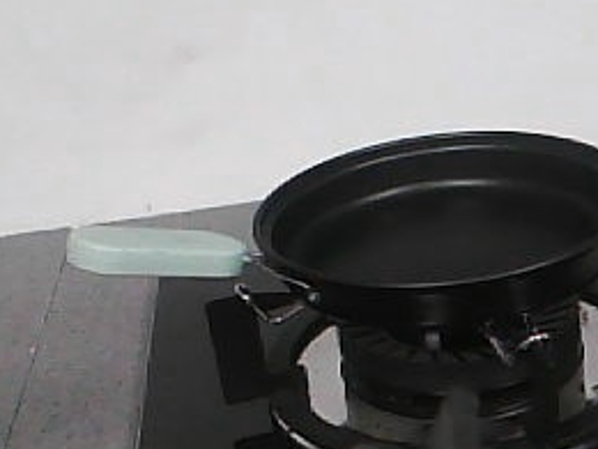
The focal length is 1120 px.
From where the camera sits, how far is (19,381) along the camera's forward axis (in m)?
0.580

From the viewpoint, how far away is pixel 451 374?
17.93 inches

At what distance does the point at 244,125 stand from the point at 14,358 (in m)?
0.226

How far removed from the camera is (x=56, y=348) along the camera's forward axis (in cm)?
60.7

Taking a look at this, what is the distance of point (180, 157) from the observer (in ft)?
2.473

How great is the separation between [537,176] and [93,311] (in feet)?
0.861

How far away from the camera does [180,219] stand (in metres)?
0.755

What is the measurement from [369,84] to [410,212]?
21.8 cm

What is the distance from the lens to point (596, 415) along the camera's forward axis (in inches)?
17.67

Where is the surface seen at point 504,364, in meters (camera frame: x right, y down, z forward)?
(0.077, 0.053, 0.417)

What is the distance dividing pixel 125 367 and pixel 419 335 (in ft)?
0.587

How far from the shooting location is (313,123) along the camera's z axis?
75.0 cm

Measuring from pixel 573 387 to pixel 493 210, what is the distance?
0.337 ft

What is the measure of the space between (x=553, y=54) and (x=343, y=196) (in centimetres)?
27.3

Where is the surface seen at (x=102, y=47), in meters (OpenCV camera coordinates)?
(-0.119, -0.108, 0.722)

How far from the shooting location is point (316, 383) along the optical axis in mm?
503

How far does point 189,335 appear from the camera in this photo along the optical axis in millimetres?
594

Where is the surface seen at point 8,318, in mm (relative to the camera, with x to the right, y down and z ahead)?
(-159, 53, 648)
